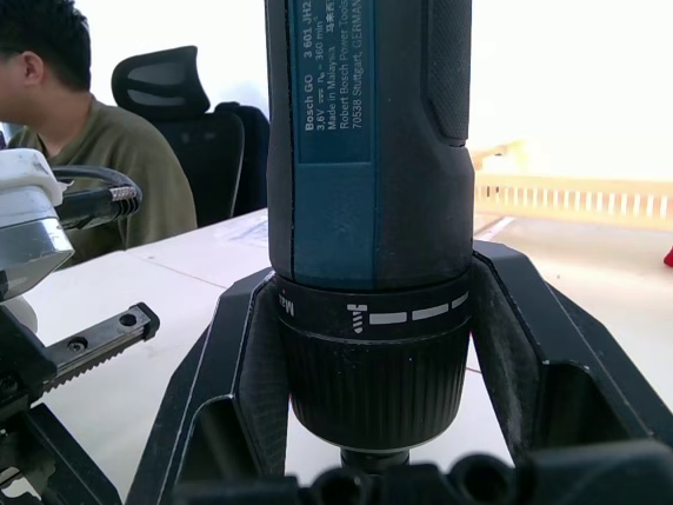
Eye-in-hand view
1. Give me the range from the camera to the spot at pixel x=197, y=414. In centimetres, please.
6.0 cm
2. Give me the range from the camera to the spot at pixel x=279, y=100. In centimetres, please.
7.3 cm
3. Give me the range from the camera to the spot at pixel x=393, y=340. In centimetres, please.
7.6 cm
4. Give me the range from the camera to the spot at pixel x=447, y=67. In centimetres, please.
7.2 cm
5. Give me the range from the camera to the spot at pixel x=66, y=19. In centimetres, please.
79.5 cm
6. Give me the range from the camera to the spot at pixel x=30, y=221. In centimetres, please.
8.5 cm
